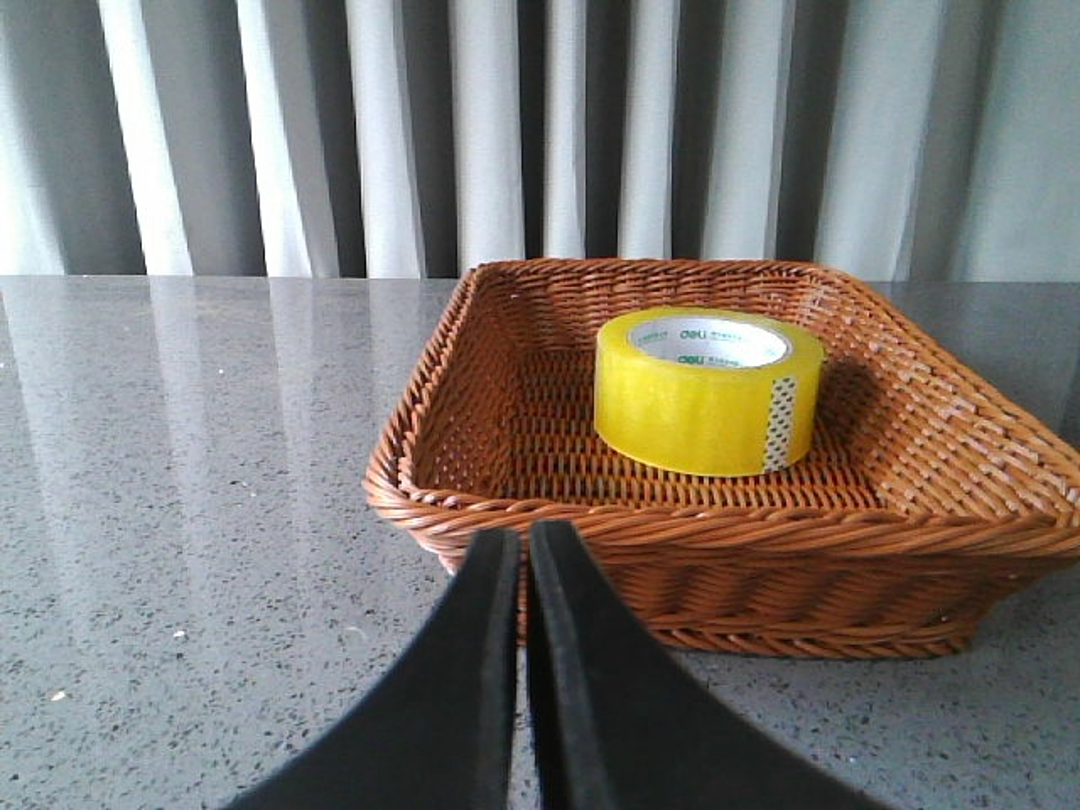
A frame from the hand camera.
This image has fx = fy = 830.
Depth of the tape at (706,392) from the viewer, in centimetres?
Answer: 37
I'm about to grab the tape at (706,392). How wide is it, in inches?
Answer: 4
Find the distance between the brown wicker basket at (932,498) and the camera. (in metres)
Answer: 0.34
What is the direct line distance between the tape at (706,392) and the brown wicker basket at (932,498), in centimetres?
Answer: 10
